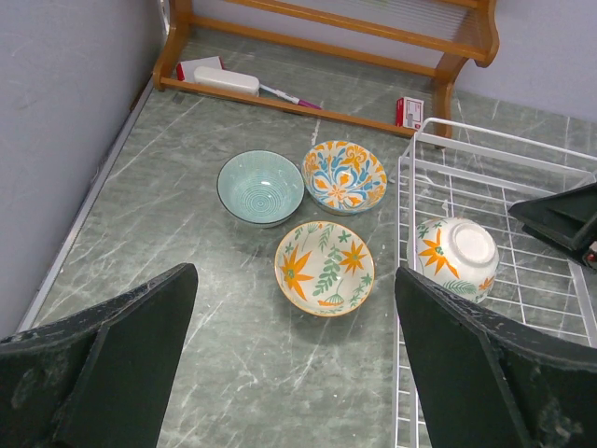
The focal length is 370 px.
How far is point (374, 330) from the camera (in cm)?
46.1
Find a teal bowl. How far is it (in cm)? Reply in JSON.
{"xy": [259, 182], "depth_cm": 49.9}
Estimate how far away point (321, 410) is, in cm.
41.0
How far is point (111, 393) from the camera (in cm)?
8.4
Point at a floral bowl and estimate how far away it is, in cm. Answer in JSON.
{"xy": [345, 177], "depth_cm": 55.3}
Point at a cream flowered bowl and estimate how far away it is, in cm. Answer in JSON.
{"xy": [324, 268], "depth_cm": 48.0}
